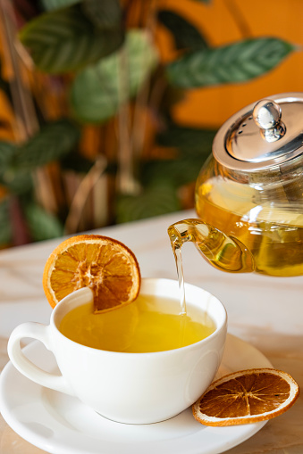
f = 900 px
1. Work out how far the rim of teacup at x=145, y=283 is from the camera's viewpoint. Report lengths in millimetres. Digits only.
539
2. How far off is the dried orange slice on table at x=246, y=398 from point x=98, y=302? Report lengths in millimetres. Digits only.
106
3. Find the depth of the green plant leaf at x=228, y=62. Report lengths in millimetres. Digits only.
1004
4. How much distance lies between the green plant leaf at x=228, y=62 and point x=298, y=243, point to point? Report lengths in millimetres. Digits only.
522
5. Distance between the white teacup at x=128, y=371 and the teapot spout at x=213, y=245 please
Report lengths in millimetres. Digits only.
100
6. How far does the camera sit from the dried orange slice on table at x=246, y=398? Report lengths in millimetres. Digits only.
474
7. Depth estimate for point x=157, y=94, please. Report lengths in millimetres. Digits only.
1305
